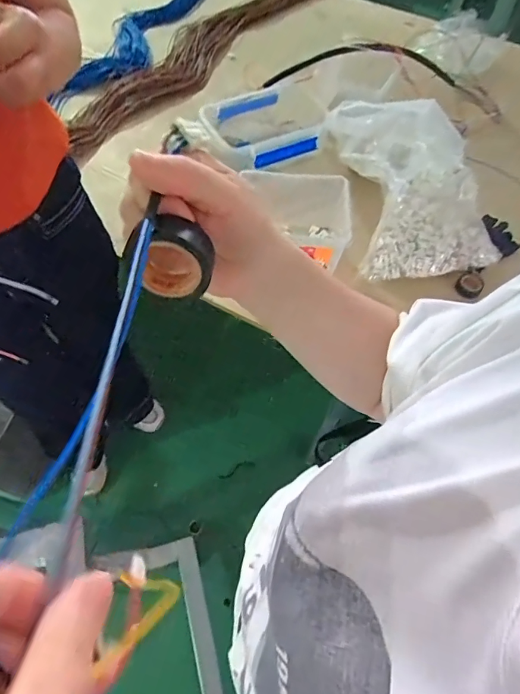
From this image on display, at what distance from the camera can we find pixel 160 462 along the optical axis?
1.244 metres

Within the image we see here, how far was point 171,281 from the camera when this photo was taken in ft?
0.841

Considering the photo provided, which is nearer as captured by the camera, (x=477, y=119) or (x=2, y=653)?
(x=2, y=653)

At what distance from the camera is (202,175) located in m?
0.234

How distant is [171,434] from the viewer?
1.236 m

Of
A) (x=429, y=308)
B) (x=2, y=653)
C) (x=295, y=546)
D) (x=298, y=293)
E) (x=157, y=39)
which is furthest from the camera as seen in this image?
(x=157, y=39)

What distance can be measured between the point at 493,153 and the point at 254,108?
65.1cm

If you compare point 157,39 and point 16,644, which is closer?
point 16,644

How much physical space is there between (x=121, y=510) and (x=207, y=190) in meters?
1.180

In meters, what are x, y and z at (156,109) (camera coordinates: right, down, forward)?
(-0.239, -0.550, 1.025)

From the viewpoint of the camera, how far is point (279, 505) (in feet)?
1.628

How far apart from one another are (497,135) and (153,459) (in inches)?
50.03

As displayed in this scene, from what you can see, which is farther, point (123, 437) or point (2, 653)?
point (123, 437)

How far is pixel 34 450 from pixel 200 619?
56.8 cm

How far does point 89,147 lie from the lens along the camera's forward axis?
3.257ft

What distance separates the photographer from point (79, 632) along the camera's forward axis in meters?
0.137

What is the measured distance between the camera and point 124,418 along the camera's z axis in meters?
1.231

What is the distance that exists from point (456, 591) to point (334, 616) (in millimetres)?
62

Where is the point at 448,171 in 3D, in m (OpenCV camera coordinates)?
(0.370, -0.344, 0.870)

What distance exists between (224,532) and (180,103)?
3.579 ft

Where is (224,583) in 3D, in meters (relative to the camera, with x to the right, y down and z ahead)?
(-0.090, 0.603, 1.129)

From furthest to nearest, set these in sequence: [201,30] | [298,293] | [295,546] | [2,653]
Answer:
[201,30]
[298,293]
[295,546]
[2,653]

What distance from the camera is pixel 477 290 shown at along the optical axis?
81.8 centimetres
